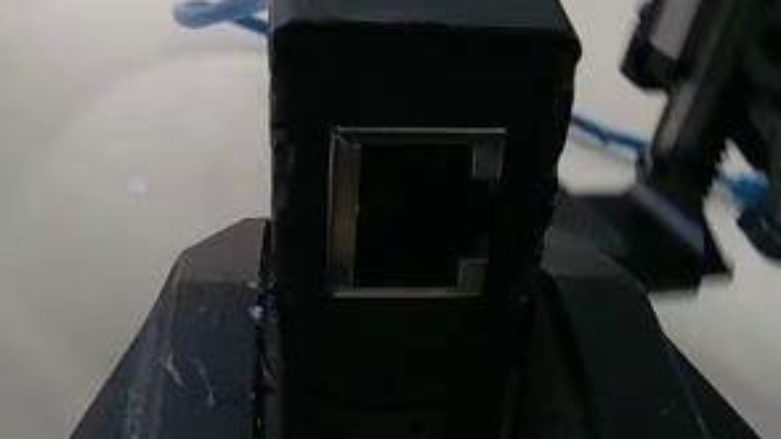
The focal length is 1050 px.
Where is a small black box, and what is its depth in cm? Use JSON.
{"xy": [421, 30], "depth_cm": 7.2}
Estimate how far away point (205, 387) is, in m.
0.07
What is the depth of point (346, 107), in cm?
7.3
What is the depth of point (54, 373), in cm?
20.3
